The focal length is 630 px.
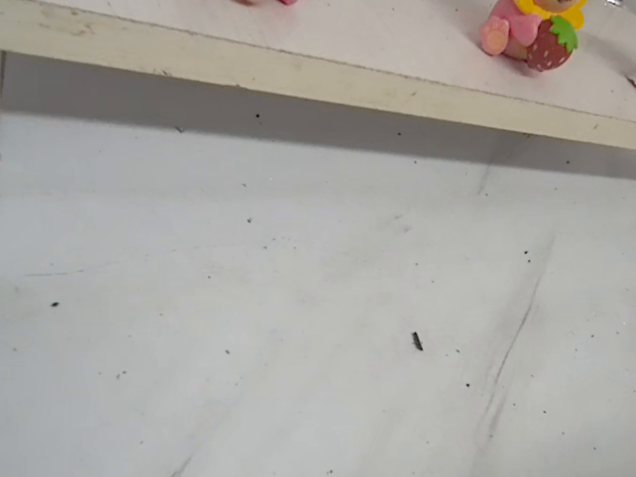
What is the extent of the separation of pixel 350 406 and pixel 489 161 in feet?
0.701

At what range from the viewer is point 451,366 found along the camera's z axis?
244 millimetres

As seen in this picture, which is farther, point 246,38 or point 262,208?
point 262,208

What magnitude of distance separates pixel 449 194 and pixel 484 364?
0.105m

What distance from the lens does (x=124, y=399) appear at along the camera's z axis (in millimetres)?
182

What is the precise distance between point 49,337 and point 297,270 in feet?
0.308

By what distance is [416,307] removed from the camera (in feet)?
0.854

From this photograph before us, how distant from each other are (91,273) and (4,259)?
0.082 ft

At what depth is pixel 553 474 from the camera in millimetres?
227

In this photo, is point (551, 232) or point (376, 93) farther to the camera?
point (551, 232)

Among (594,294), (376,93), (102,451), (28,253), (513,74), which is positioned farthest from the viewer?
(594,294)

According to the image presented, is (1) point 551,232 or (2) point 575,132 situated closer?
(2) point 575,132

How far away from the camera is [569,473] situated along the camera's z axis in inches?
9.08

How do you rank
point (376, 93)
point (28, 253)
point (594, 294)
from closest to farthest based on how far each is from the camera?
point (28, 253)
point (376, 93)
point (594, 294)

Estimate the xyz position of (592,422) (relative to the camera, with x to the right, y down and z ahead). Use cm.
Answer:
(11.7, 7.4, 25.7)

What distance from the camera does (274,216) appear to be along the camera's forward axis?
0.263 m

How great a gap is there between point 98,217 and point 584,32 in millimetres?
329

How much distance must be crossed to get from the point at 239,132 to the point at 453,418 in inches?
5.96

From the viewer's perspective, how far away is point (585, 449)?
24.3cm

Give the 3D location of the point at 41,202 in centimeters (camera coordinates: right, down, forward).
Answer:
(-9.2, -1.0, 21.9)

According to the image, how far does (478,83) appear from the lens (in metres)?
0.271

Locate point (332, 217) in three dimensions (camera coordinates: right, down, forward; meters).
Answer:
(0.007, -0.008, 0.278)

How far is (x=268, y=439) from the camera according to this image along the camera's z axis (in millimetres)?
191
